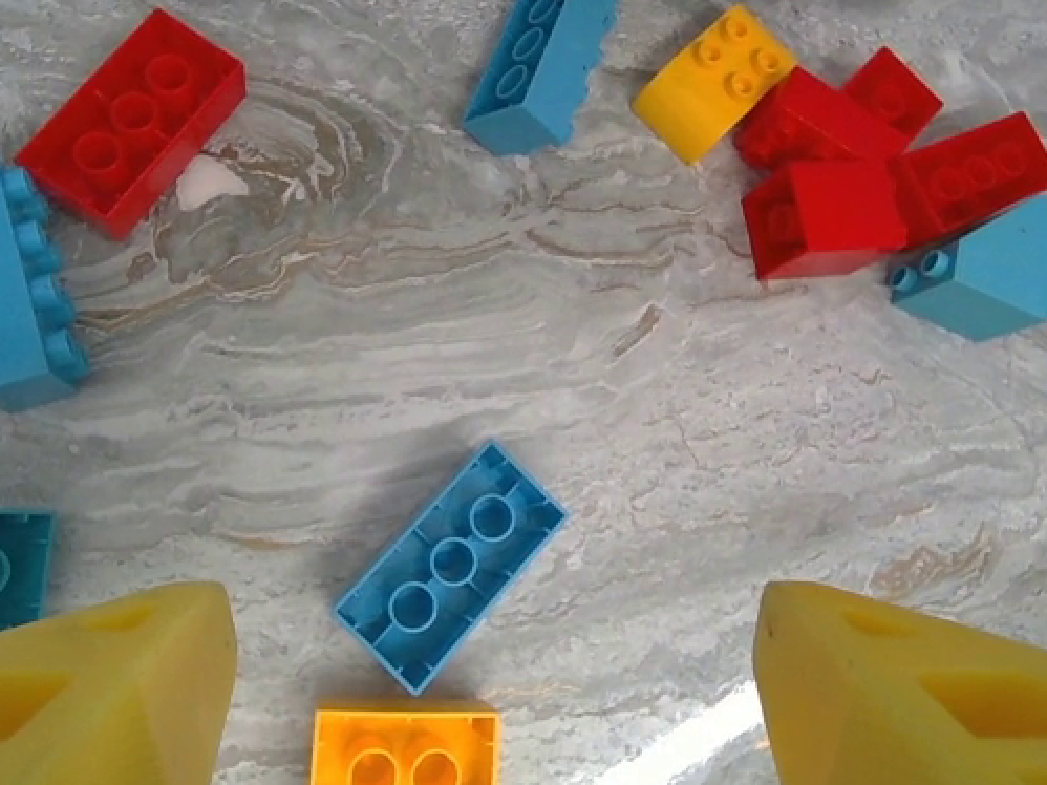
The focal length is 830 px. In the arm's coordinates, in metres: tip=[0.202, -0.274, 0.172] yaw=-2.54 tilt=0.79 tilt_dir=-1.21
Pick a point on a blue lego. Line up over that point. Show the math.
Blue lego: at (437, 580)
Where the gripper would land: (373, 603)
Offset right in the image ≈ 0.018 m
Offset up in the image ≈ 0.006 m
Image right, in the arm's axes = (cos(yaw), sin(yaw)) = (cos(-2.54), sin(-2.54)) = (-0.824, -0.566)
Image up, in the arm's axes = (-sin(yaw), cos(yaw)) = (0.566, -0.824)
Move = offset right × image right + offset up × image up = 0.018 × (-0.824, -0.566) + 0.006 × (0.566, -0.824) = (-0.011, -0.015) m
Goal = tip + move = (0.202, -0.274) + (-0.011, -0.015) = (0.191, -0.289) m
Distance to move = √((-0.011)² + (-0.015)²) = 0.019 m
Lined up to begin with (within 0.02 m)? 0.019 < 0.02, so yes
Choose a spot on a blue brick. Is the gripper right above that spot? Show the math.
Blue brick: at (22, 357)
Where the gripper would land: (373, 603)
Offset right in the image ≈ -0.094 m
Offset up in the image ≈ 0.058 m
Image right, in the arm's axes = (cos(yaw), sin(yaw)) = (cos(-2.54), sin(-2.54)) = (-0.824, -0.566)
Image up, in the arm's axes = (-sin(yaw), cos(yaw)) = (0.566, -0.824)
Move = offset right × image right + offset up × image up = -0.094 × (-0.824, -0.566) + 0.058 × (0.566, -0.824) = (0.110, 0.005) m
Goal = tip + move = (0.202, -0.274) + (0.110, 0.005) = (0.312, -0.269) m
Distance to move = √(0.110² + 0.005²) = 0.110 m
Lined up (within 0.02 m)? 0.110 ≥ 0.02, so no
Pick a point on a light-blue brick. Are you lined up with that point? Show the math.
Light-blue brick: at (983, 286)
Where the gripper would land: (373, 603)
Offset right in the image ≈ 0.197 m
Offset up in the image ≈ 0.101 m
Image right, in the arm's axes = (cos(yaw), sin(yaw)) = (cos(-2.54), sin(-2.54)) = (-0.824, -0.566)
Image up, in the arm's axes = (-sin(yaw), cos(yaw)) = (0.566, -0.824)
Move = offset right × image right + offset up × image up = 0.197 × (-0.824, -0.566) + 0.101 × (0.566, -0.824) = (-0.105, -0.195) m
Goal = tip + move = (0.202, -0.274) + (-0.105, -0.195) = (0.097, -0.469) m
Distance to move = √((-0.105)² + (-0.195)²) = 0.221 m
Lined up (within 0.02 m)? 0.221 ≥ 0.02, so no
